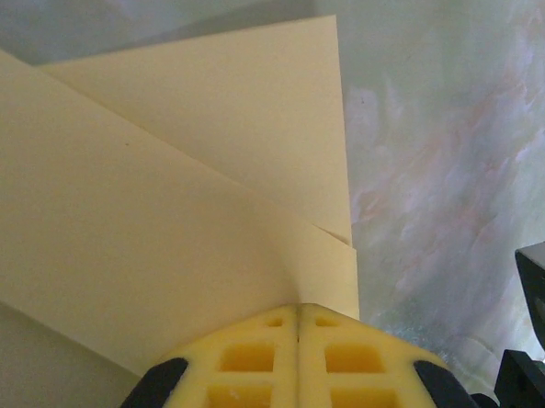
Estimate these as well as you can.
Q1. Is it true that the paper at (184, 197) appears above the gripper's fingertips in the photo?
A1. yes

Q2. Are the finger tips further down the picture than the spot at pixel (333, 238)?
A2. yes

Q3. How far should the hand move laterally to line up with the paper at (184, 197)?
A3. left 21 mm

